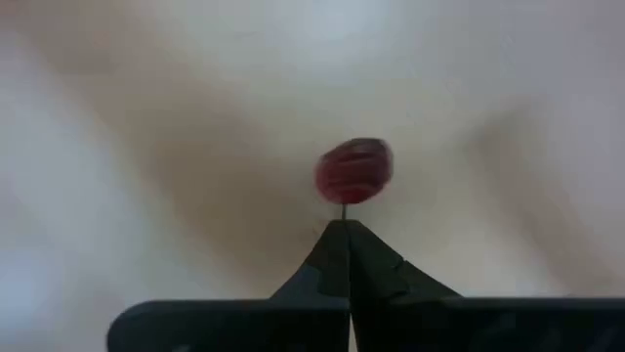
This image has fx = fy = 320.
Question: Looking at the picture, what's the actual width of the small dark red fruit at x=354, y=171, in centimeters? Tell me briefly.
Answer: The small dark red fruit at x=354, y=171 measures 2.8 cm across.

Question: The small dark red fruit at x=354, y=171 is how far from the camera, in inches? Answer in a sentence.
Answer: Relative to the camera, the small dark red fruit at x=354, y=171 sits at a depth of 4.3 in.

